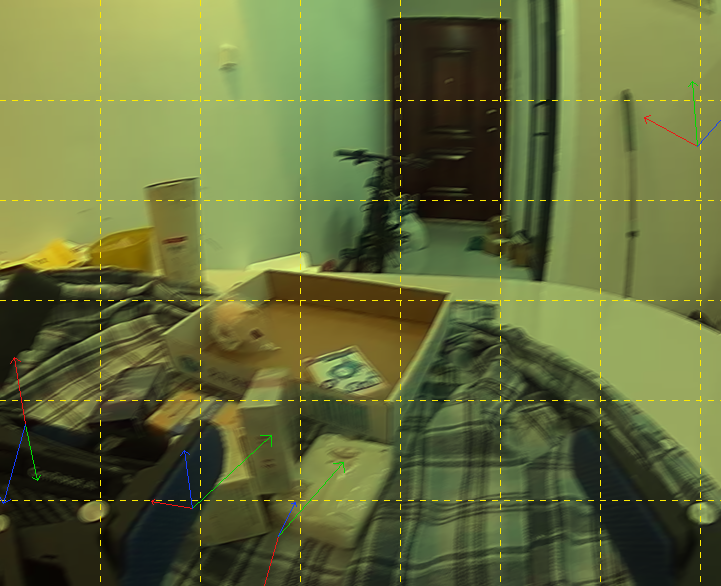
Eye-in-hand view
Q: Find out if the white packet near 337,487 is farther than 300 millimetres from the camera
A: no
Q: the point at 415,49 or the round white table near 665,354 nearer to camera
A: the round white table near 665,354
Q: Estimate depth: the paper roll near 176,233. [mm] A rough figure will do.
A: 561 millimetres
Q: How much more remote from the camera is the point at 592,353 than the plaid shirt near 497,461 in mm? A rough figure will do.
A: 144 millimetres
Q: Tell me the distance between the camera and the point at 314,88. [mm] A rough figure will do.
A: 2110 millimetres
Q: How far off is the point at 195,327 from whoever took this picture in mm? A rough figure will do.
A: 408 millimetres
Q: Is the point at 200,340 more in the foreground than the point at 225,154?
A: yes
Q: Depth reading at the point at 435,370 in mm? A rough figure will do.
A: 376 millimetres
